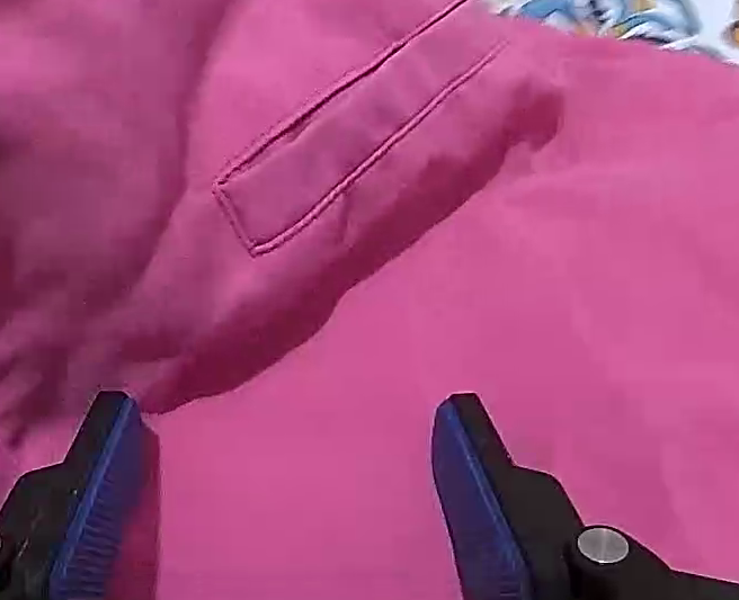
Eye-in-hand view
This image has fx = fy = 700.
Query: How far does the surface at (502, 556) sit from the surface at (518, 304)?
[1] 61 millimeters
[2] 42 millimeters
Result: [1] 61 millimeters
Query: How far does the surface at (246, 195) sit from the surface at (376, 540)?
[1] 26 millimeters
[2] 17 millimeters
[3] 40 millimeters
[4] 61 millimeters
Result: [4] 61 millimeters
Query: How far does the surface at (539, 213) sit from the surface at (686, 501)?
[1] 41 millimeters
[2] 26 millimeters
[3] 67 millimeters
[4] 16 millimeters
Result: [3] 67 millimeters
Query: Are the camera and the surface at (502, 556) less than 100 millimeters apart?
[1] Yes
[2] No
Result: [1] Yes
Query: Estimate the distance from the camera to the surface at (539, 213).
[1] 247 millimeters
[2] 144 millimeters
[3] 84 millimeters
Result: [2] 144 millimeters
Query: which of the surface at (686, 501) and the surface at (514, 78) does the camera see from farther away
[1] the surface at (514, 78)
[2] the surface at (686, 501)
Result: [1] the surface at (514, 78)
